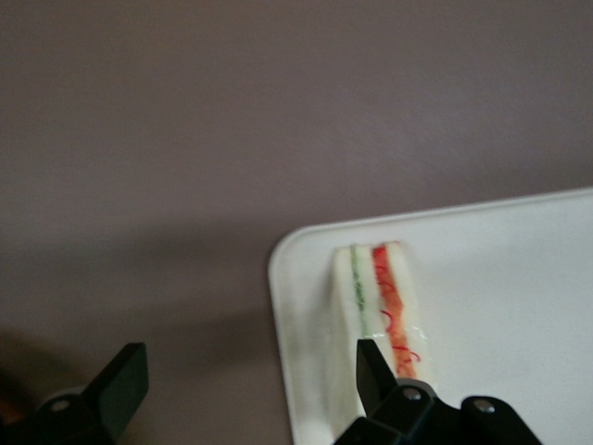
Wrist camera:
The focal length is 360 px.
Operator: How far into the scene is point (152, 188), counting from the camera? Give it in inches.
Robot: Roughly 10.4 in.
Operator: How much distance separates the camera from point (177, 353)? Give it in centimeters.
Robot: Roughly 27.9 cm.
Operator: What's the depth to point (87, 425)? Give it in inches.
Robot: Roughly 3.4 in.
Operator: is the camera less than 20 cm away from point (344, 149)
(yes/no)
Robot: No.
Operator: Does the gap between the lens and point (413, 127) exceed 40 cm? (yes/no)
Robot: No.
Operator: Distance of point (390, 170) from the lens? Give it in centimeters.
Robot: Roughly 27.2 cm.
